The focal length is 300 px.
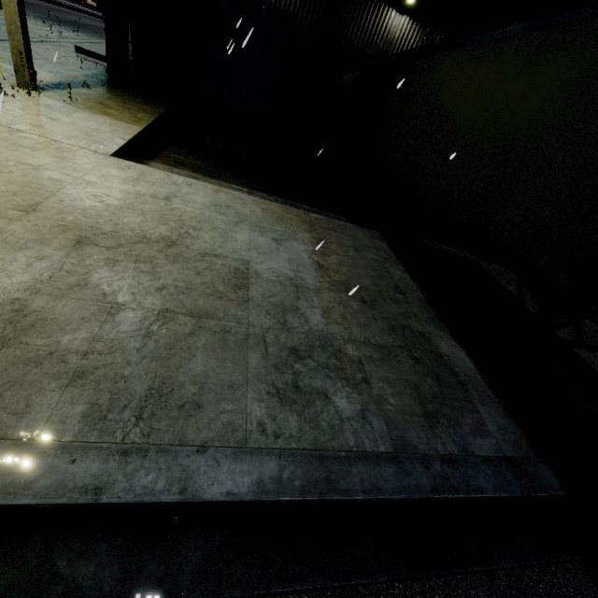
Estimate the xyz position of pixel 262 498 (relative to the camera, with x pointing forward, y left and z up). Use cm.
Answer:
(190, 23, -127)

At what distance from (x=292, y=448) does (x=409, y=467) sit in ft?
3.21

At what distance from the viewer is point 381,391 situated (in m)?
2.98

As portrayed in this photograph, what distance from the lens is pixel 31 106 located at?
5809 mm

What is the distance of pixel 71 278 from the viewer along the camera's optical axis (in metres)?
2.81

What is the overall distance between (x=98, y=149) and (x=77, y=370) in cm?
482

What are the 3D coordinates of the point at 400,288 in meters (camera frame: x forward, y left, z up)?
(4.94, -1.67, 0.18)

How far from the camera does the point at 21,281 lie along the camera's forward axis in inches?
102

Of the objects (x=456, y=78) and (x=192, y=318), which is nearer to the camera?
(x=192, y=318)

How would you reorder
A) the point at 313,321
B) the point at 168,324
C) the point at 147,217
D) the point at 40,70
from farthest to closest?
the point at 40,70, the point at 147,217, the point at 313,321, the point at 168,324

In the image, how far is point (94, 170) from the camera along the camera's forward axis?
4.64m

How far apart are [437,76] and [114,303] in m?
6.98

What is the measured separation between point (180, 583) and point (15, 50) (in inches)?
374

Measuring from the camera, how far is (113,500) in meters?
1.65

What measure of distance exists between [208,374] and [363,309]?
2298 mm

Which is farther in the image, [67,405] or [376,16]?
[376,16]

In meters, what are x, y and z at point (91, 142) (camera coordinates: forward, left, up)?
(5.42, 3.77, 2.84)

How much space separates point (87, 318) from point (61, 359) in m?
0.45

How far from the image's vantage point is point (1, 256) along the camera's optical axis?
2.74 meters

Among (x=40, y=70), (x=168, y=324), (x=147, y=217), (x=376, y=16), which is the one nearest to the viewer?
(x=168, y=324)

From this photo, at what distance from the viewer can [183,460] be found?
75.4 inches

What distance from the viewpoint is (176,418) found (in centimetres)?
213

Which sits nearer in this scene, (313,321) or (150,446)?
(150,446)
